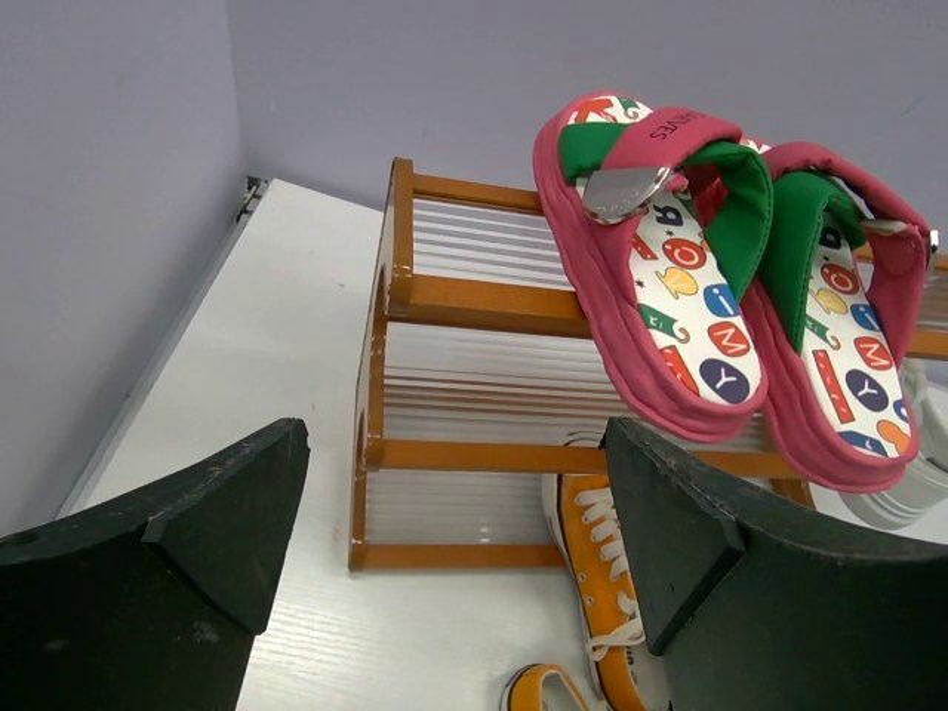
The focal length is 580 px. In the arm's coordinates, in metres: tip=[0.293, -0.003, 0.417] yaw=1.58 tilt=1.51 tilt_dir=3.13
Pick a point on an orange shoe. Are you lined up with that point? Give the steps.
Orange shoe: pixel (541, 688)
Going straight down, the gripper lands at: (349, 661)
Offset right in the picture ≈ 0.141 m
Offset up in the picture ≈ -0.023 m
Picture right, in the arm's axes = (cos(yaw), sin(yaw)) = (cos(1.58), sin(1.58)) = (-0.009, 1.000)
Picture up, in the arm's axes = (-sin(yaw), cos(yaw)) = (-1.000, -0.009)
Move = offset right × picture right + offset up × picture up = 0.141 × (-0.009, 1.000) + (-0.023) × (-1.000, -0.009) = (0.022, 0.141) m
New position = tip + move = (0.293, -0.003) + (0.022, 0.141) = (0.315, 0.138) m
Length of the move = √(0.022² + 0.141²) = 0.143 m
Lined up (within 0.02 m)? 0.143 ≥ 0.02, so no
